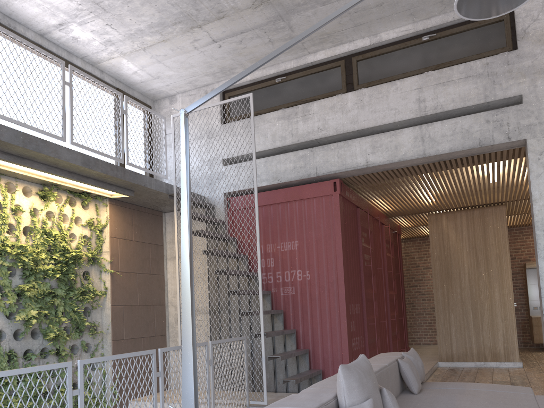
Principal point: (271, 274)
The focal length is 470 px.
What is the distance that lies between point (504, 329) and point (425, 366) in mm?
1768

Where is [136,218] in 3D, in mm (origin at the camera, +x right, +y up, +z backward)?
(-2133, 885, -7349)

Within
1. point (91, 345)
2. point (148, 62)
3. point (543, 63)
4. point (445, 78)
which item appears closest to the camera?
point (543, 63)

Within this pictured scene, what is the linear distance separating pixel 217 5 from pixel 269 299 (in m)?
4.00

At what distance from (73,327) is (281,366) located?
2.97m

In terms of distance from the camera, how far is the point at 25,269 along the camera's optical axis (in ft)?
18.8

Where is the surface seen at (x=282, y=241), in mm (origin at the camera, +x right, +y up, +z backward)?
(167, 495, -7161)

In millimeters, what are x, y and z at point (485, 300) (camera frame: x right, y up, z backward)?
(4271, -525, -9328)

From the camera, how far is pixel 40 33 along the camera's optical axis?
6.16 m

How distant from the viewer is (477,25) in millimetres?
6049

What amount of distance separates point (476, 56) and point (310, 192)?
2.78 meters

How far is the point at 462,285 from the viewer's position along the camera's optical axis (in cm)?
953

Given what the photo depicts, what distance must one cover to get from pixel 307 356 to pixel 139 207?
11.5 feet

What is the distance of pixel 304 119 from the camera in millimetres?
6975

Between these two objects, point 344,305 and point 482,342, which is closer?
point 344,305

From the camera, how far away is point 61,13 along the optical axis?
578 centimetres

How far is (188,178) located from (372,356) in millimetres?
5428

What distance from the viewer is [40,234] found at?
5913 mm

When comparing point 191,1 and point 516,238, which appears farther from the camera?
point 516,238

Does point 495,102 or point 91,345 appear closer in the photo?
point 495,102

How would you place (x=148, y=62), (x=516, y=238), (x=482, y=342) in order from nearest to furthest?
1. (x=148, y=62)
2. (x=482, y=342)
3. (x=516, y=238)

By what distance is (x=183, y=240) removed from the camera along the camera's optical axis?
123 inches

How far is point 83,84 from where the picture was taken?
6.84 m
